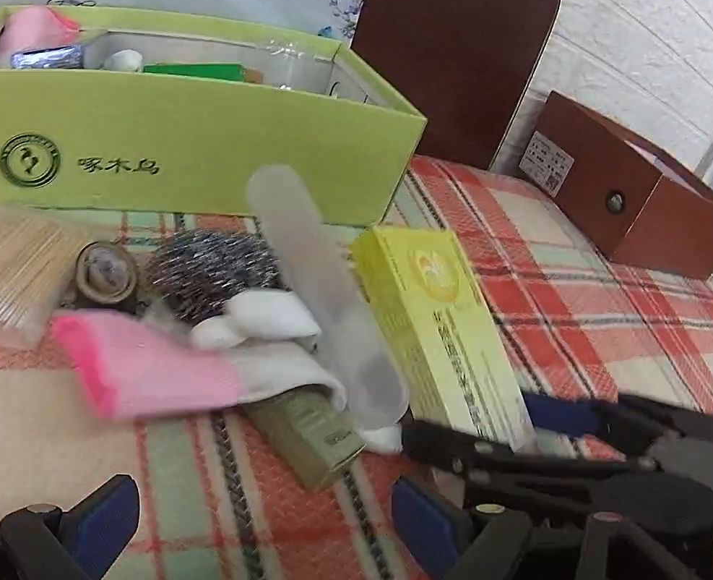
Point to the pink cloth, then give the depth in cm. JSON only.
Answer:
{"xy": [155, 369], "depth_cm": 18.6}

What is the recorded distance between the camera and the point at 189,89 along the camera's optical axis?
259 millimetres

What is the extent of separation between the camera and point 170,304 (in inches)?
8.91

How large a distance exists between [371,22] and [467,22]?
0.328ft

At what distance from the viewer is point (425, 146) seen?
1.790 ft

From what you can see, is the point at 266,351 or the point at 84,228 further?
the point at 84,228

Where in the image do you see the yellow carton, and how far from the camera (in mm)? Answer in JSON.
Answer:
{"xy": [438, 325], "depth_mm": 245}

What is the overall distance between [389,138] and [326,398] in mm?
183

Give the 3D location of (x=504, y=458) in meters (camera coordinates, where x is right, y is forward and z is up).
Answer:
(0.053, 0.177, -0.057)

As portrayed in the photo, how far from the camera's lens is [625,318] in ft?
1.46

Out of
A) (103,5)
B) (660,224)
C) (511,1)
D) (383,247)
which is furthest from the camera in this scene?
(660,224)

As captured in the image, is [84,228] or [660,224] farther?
[660,224]

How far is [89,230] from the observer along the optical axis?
263 millimetres

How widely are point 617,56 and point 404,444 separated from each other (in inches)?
23.92

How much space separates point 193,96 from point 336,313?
0.14 metres

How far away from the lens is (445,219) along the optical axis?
0.43 meters

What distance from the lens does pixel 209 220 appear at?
31.9 cm

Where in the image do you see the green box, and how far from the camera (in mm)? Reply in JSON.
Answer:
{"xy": [184, 151], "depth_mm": 285}

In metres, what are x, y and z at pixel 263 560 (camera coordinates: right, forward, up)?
(-0.031, 0.173, -0.096)

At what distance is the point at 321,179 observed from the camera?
0.33m
